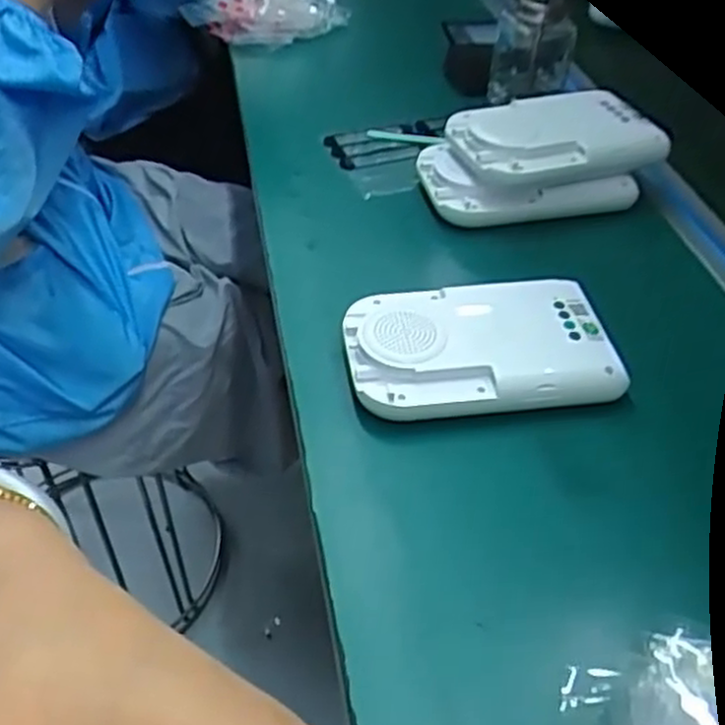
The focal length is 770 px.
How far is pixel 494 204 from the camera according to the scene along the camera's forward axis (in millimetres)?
544

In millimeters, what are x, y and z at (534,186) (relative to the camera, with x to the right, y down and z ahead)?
(121, -124, 541)

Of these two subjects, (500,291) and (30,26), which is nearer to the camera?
(500,291)

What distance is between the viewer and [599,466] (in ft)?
1.337

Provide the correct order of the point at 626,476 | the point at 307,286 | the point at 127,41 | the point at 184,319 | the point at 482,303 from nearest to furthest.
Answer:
the point at 626,476
the point at 482,303
the point at 307,286
the point at 184,319
the point at 127,41

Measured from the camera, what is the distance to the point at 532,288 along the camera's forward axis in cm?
47.2

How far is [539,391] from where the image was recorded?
0.418 meters

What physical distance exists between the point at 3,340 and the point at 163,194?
23.9cm

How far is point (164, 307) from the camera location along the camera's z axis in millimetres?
766

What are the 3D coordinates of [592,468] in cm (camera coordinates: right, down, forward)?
(12.2, 5.6, 40.7)

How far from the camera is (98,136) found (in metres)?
1.084

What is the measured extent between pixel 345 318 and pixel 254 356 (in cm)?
36.2

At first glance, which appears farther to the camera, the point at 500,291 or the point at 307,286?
the point at 307,286

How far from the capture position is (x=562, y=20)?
61.3cm

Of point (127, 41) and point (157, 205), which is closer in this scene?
point (157, 205)

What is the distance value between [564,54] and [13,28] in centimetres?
42.3

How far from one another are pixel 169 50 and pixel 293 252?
642 mm

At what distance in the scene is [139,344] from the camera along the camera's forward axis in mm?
732

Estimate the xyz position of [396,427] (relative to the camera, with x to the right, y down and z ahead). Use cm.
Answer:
(1.9, 3.6, 42.4)

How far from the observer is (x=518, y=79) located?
684 millimetres

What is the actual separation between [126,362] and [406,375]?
0.383m

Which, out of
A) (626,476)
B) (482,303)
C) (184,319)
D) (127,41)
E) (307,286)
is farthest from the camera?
(127,41)
